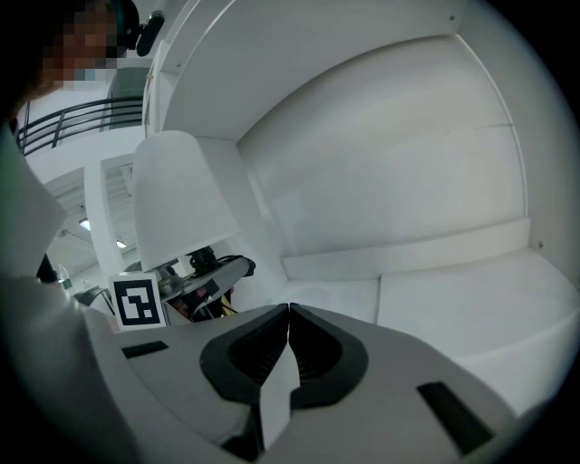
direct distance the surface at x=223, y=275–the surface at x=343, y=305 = 0.25 metres
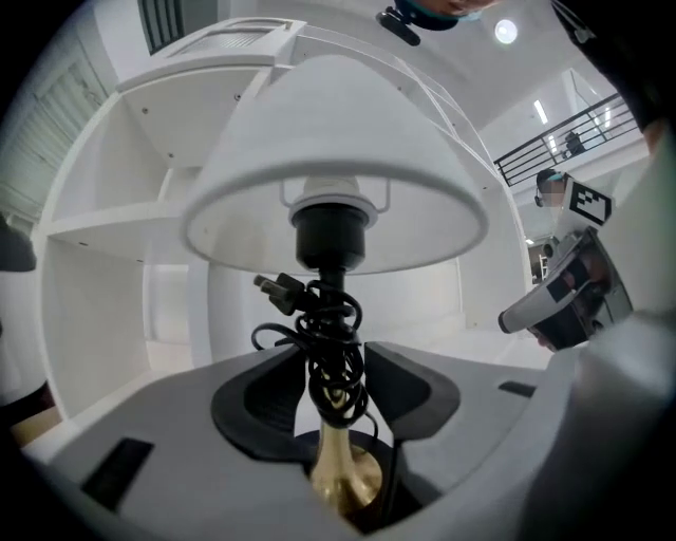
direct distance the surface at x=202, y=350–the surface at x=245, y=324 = 0.12 metres
